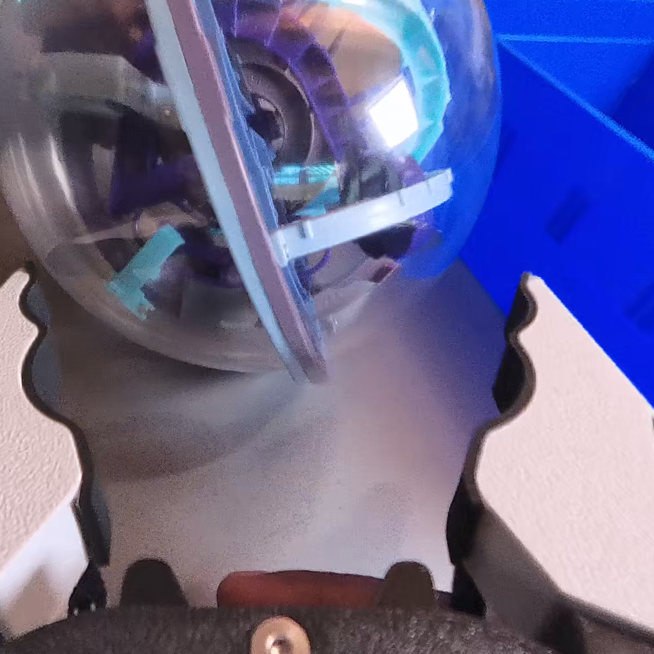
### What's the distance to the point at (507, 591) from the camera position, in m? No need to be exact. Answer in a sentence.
Seen from the camera, the point at (507, 591) lies at a depth of 0.07m.

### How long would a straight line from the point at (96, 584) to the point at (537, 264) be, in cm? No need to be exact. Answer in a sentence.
Measured point to point, the point at (96, 584) and the point at (537, 264) are 21cm apart.

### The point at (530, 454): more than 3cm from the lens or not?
Yes

